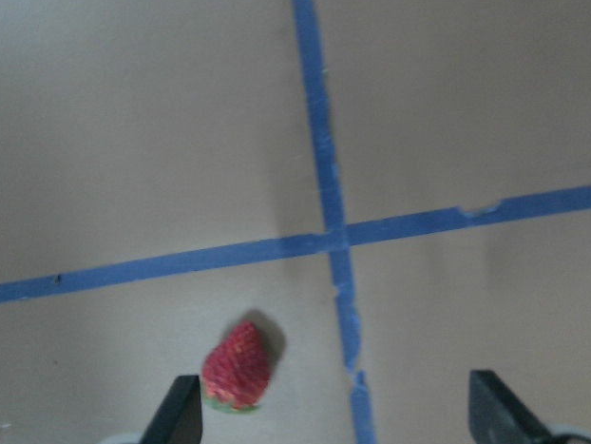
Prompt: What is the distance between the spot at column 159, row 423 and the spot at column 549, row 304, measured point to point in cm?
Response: 16.6 cm

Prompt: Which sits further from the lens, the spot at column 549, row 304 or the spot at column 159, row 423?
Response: the spot at column 549, row 304

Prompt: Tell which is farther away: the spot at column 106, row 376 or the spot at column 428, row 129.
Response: the spot at column 106, row 376

